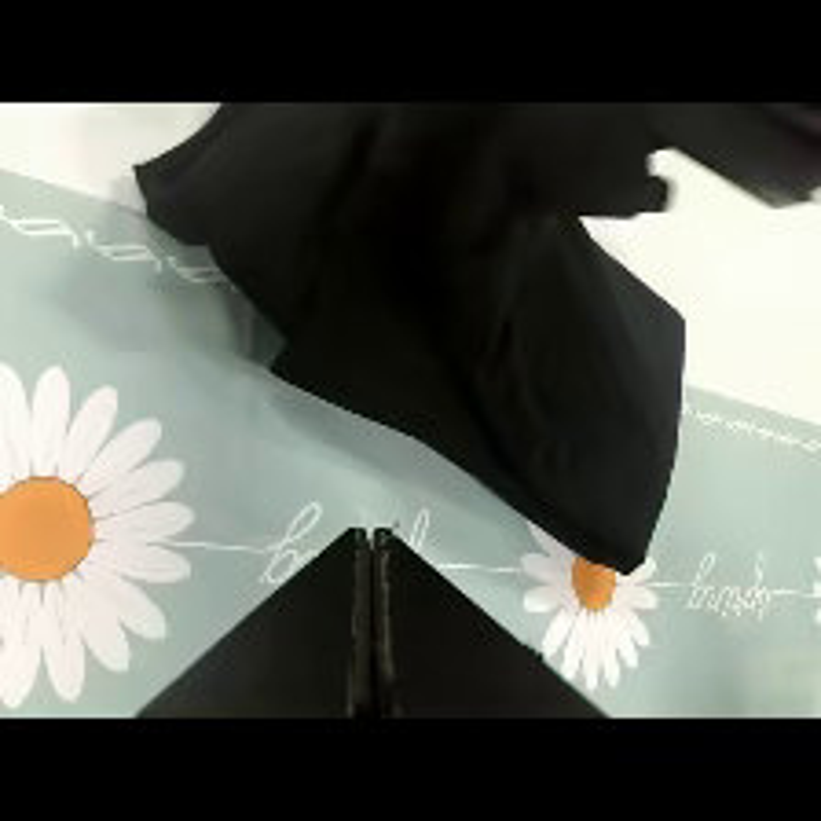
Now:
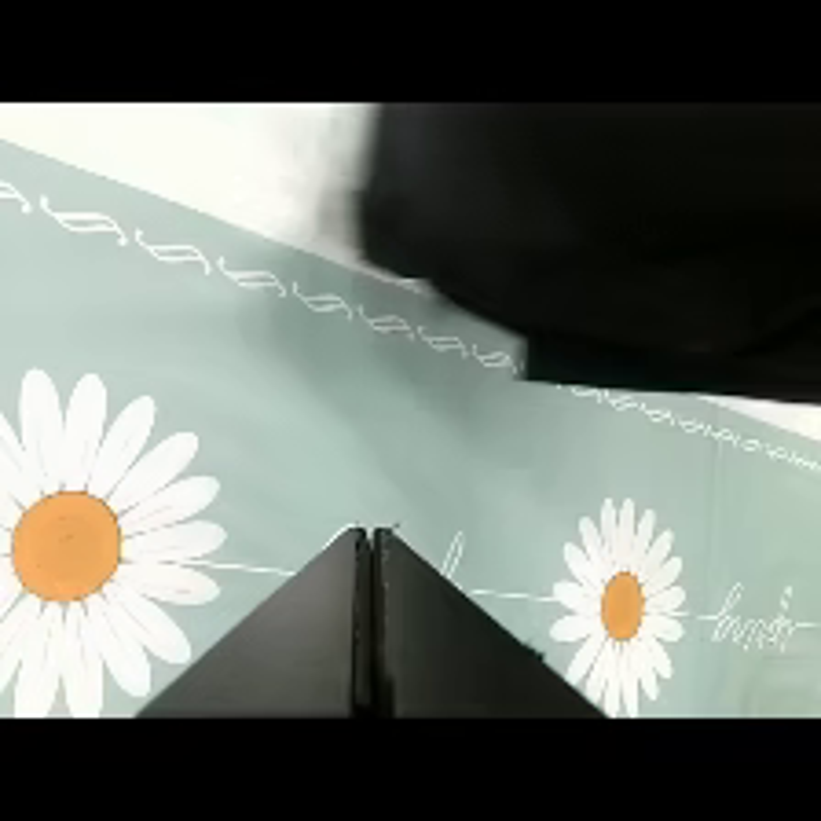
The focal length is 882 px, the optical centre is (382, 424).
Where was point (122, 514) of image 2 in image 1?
[92, 498]
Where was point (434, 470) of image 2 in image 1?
[394, 450]
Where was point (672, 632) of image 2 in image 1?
[646, 601]
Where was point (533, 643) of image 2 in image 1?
[507, 614]
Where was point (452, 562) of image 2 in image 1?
[419, 538]
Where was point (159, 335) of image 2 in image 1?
[117, 329]
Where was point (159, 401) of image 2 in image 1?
[121, 391]
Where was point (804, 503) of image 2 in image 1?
[768, 474]
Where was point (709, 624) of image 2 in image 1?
[683, 592]
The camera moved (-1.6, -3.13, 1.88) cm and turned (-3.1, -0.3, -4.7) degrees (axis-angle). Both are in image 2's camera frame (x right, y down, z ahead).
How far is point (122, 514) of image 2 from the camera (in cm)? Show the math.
Same point in image 1: (92, 498)
Lens distortion: small
Corrected for the turn = (92, 498) rotated by (3.1, 0.3, 4.7) degrees = (95, 426)
Parallax in y = 426 - 514 = -88 px
Pixels from centre = 426 - 424 = 2 px
Depth = (focal length × move down - pixels from centre × move ahead) / parallax = (882 × (-3.13) - 2 × 1.88) / (-88) = (-2760.66 - 3.76) / (-88) = -2764.42 / (-88) = 31.4 cm
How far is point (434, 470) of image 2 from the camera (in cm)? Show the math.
Same point in image 1: (394, 450)
Lens distortion: small
Corrected for the turn = (394, 450) rotated by (3.1, 0.3, 4.7) degrees = (398, 403)
Parallax in y = 403 - 470 = -67 px
Pixels from centre = 403 - 424 = -21 px
Depth = (focal length × move down - pixels from centre × move ahead) / parallax = (882 × (-3.13) - (-21) × 1.88) / (-67) = (-2760.66 - (-39.48)) / (-67) = -2721.18 / (-67) = 40.6 cm
